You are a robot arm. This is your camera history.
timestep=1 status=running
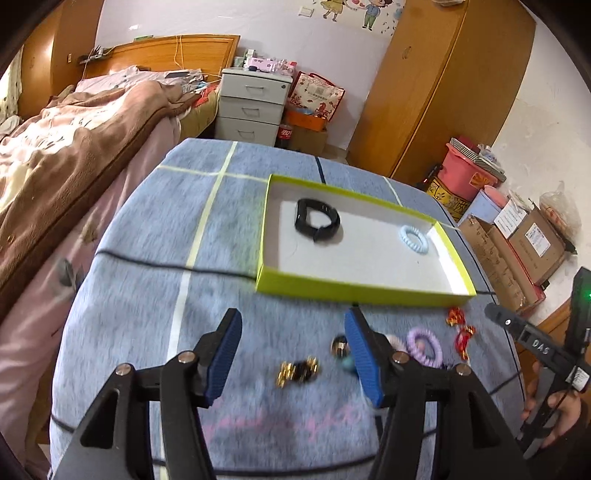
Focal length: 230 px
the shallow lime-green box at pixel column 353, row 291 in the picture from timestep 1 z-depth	188 mm
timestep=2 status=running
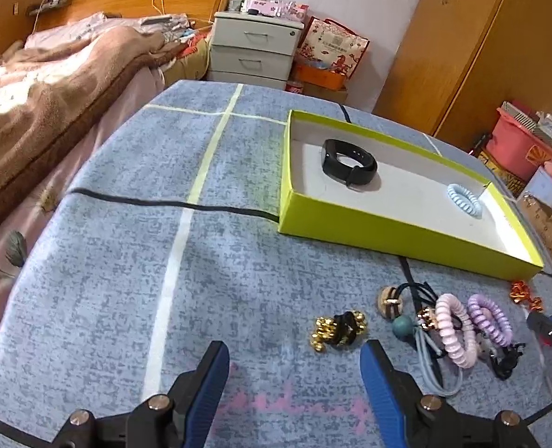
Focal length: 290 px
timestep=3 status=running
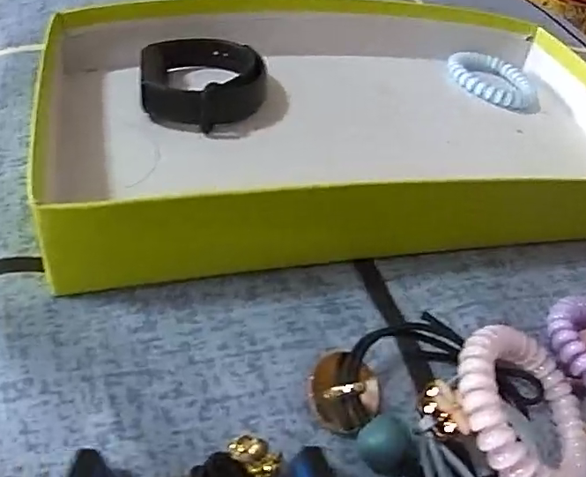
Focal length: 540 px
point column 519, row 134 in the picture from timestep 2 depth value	746 mm
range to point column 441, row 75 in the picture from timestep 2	952 mm
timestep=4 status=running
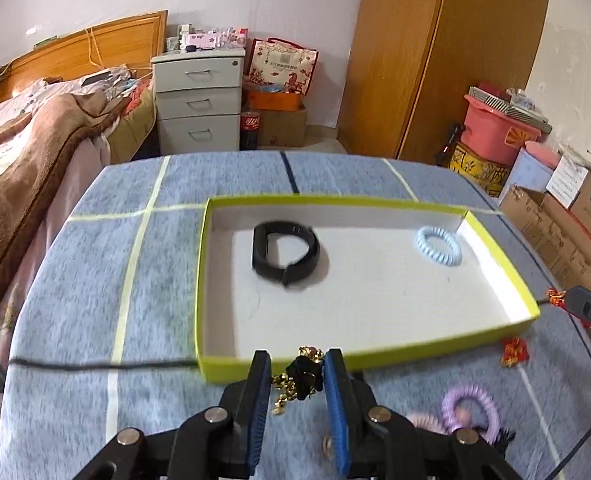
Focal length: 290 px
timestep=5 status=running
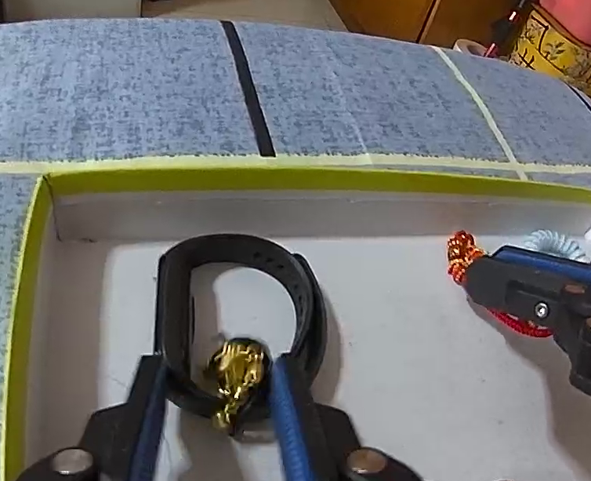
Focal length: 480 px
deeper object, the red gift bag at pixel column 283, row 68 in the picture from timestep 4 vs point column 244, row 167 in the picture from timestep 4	The red gift bag at pixel column 283, row 68 in the picture from timestep 4
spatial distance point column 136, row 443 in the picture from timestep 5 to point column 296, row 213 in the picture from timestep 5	109 mm
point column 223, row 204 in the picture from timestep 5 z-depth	162 mm
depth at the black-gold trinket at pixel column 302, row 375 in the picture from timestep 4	106 mm
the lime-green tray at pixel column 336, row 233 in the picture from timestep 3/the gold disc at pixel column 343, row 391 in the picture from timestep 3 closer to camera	The gold disc
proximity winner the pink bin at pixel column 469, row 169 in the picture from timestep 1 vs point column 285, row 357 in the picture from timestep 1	Point column 285, row 357 in the picture from timestep 1
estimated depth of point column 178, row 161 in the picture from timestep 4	345 mm
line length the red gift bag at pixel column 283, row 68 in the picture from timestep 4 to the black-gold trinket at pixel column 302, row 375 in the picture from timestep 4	1584 mm
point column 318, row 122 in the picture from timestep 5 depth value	231 mm
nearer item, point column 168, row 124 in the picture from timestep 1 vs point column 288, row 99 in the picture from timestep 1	Point column 168, row 124 in the picture from timestep 1
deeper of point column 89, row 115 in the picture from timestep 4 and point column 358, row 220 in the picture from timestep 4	Point column 89, row 115 in the picture from timestep 4
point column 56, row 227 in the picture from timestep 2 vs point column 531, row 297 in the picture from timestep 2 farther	Point column 531, row 297 in the picture from timestep 2
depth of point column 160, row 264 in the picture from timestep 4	216 mm
